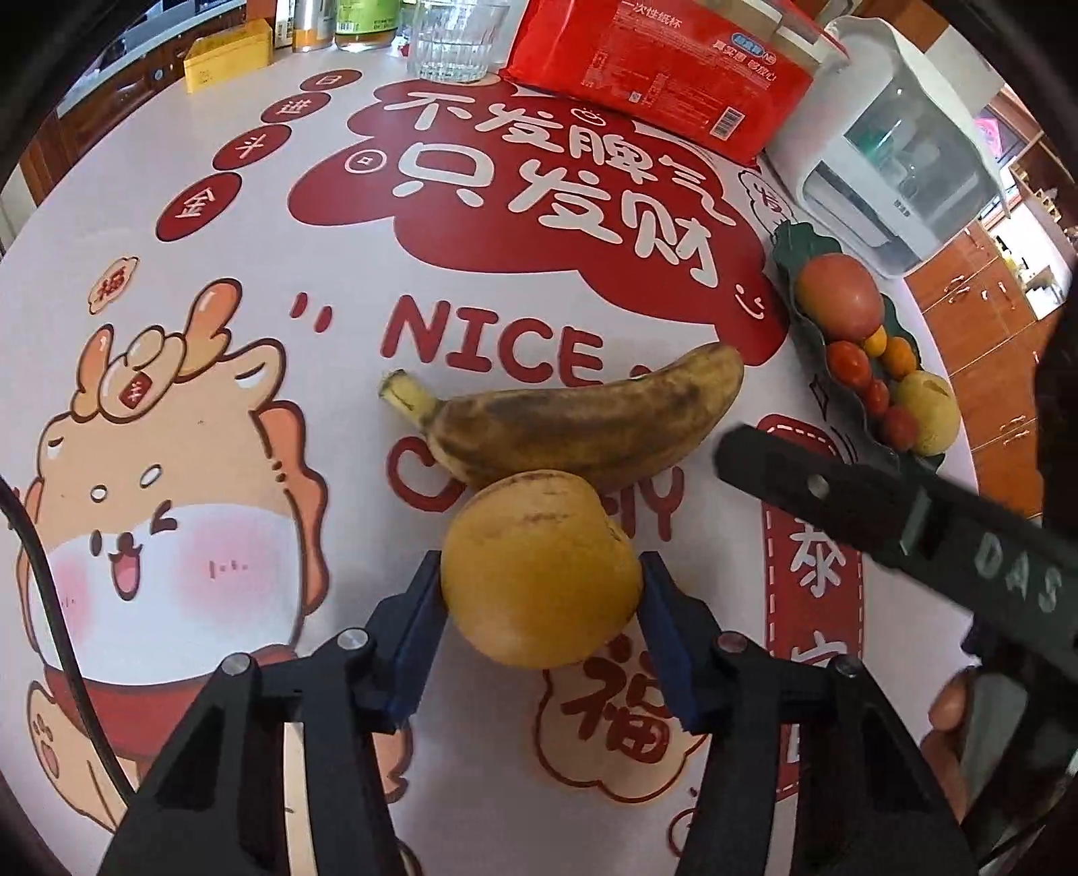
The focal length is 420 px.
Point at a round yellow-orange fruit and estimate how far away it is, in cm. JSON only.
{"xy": [540, 576], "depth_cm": 8.6}
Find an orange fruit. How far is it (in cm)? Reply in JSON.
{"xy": [874, 345], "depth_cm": 22.8}
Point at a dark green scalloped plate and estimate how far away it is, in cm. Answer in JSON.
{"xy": [795, 241], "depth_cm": 25.3}
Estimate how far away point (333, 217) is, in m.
0.163
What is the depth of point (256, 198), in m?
0.155
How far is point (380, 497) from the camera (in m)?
0.130
